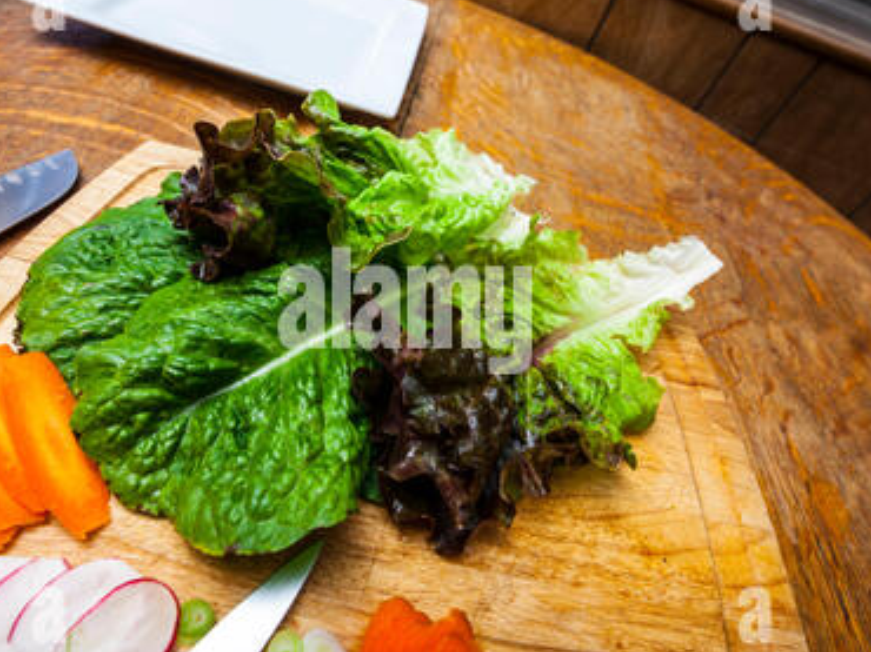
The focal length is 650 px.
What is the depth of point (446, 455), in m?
0.27
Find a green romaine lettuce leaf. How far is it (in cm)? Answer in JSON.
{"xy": [224, 417], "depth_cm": 27.3}
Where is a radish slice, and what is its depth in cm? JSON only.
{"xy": [123, 629], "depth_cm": 23.4}
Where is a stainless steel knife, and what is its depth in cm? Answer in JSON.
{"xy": [253, 617], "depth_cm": 24.9}
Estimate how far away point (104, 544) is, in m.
0.26
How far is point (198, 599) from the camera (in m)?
0.26
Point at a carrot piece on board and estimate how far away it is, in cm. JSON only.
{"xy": [52, 443], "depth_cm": 25.9}
